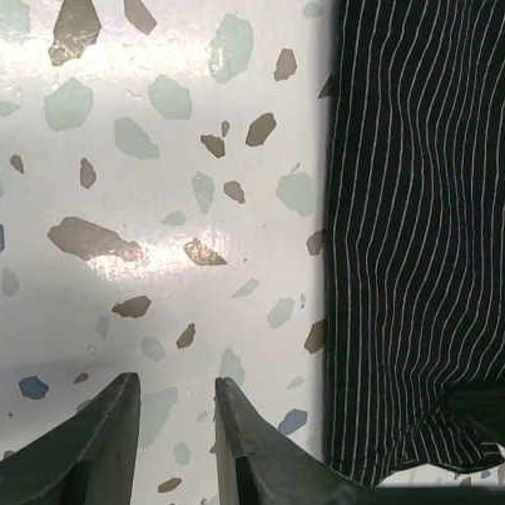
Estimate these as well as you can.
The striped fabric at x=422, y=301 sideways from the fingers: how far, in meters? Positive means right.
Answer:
0.109
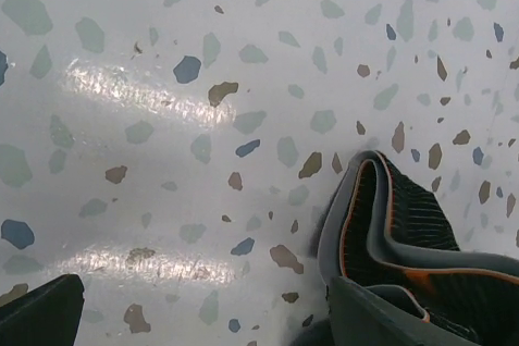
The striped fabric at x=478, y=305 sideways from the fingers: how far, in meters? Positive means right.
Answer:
0.123
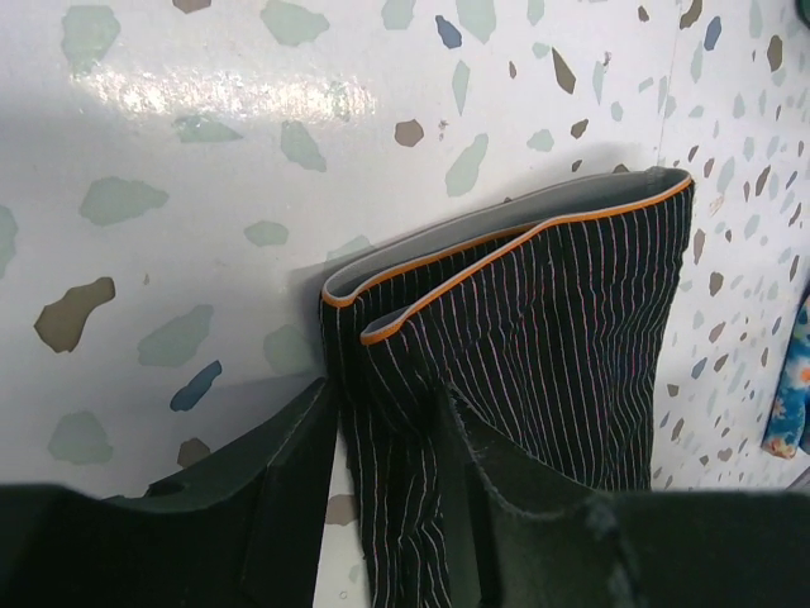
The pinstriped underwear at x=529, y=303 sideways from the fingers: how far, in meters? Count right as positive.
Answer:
0.050
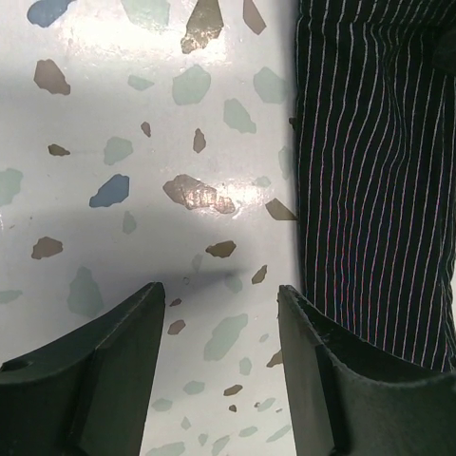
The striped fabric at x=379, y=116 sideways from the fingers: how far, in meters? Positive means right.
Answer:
0.071
